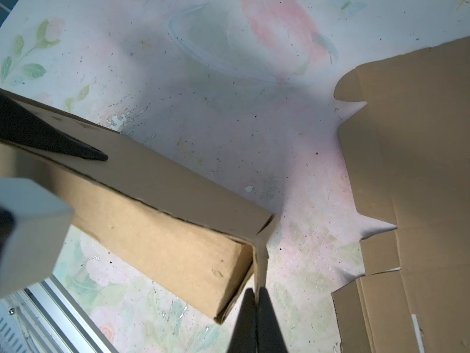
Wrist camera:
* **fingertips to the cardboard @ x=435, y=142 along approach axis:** 187 mm
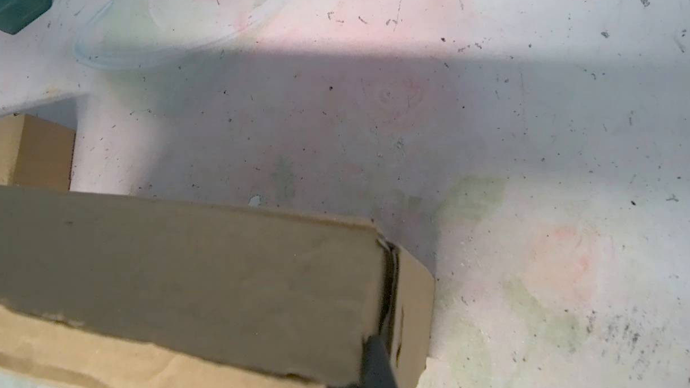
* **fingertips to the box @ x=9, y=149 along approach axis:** 239 mm
